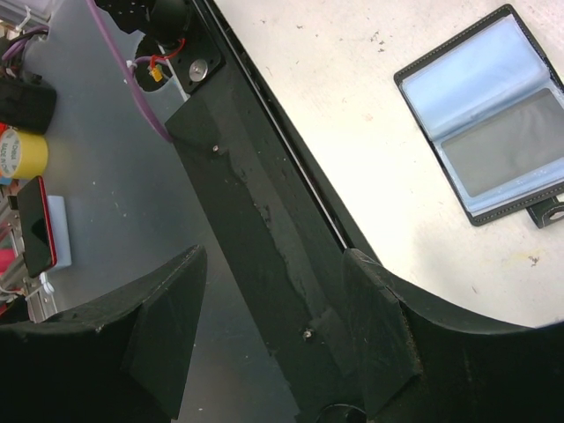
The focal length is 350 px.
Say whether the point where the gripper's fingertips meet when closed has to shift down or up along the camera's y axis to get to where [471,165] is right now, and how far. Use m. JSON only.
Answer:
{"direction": "up", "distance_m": 0.057}

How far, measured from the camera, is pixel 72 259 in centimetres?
57.8

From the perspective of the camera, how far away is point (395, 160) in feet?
1.076

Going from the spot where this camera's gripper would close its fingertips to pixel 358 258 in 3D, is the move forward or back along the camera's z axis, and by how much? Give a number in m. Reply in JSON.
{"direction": "back", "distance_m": 0.023}

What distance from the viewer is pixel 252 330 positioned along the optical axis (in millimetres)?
399

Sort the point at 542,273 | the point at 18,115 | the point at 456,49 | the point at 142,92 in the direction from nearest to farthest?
the point at 542,273
the point at 456,49
the point at 142,92
the point at 18,115

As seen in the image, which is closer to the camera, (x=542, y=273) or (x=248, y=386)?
(x=542, y=273)

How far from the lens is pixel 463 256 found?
297 mm

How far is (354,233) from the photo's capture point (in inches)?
13.60

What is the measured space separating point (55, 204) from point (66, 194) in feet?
0.085

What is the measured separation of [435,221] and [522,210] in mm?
65

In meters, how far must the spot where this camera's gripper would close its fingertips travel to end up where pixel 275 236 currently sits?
0.239

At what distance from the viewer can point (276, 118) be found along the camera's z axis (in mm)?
395

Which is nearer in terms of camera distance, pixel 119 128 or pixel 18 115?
pixel 119 128

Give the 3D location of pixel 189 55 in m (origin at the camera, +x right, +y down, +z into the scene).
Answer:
(-0.117, -0.201, 0.449)

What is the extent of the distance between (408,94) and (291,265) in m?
0.206

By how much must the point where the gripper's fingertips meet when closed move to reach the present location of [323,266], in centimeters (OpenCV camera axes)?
(4.8, 3.9, 21.0)

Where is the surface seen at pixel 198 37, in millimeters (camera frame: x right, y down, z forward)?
(-105, -222, 443)

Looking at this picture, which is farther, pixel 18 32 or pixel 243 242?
pixel 18 32

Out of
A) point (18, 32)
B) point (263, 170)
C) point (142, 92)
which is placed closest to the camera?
point (263, 170)

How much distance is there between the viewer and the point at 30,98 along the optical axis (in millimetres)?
593

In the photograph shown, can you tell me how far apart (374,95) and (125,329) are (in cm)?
32.6

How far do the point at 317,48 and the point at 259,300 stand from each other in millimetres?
285

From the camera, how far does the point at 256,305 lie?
39.7cm

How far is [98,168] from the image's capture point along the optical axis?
0.550m

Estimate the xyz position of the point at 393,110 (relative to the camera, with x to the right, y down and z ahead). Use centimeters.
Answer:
(10.8, -9.5, 33.0)

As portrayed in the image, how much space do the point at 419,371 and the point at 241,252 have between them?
1.141 feet
